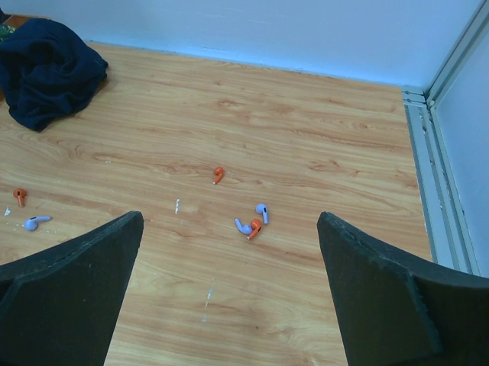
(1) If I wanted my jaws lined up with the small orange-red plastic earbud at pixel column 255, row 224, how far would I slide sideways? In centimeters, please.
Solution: Right 2.5 centimeters.
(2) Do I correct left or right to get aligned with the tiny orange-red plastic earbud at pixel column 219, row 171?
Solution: Left.
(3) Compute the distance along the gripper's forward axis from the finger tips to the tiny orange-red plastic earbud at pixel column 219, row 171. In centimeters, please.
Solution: 24.9 centimeters.
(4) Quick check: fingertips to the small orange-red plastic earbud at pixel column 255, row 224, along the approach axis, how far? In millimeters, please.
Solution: 148 millimeters.
